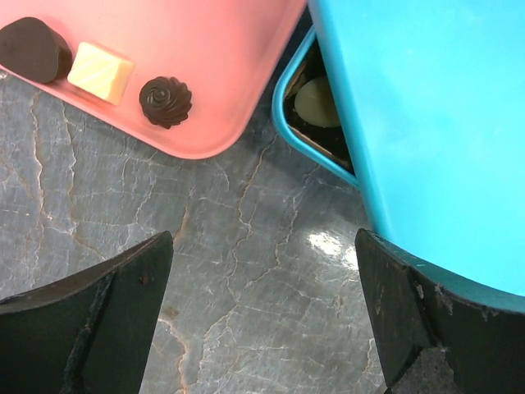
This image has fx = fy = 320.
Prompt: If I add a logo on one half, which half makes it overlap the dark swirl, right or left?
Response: Left

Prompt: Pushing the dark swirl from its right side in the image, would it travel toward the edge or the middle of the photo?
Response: The edge

